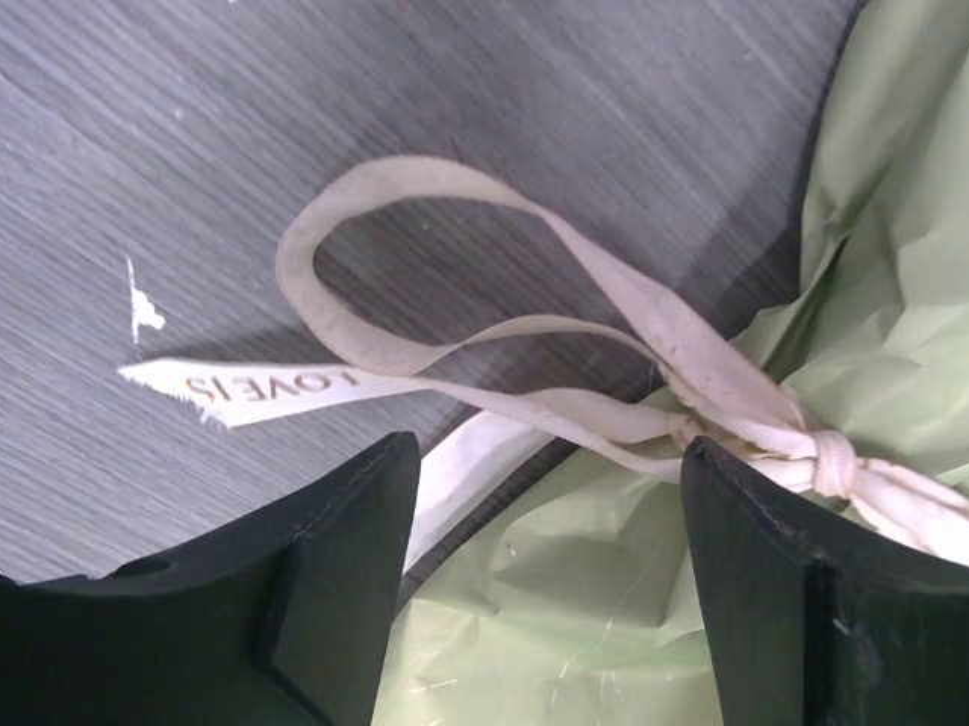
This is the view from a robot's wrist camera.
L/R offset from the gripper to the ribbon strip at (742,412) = 46 mm right.
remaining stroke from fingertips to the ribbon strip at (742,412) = 9 mm.
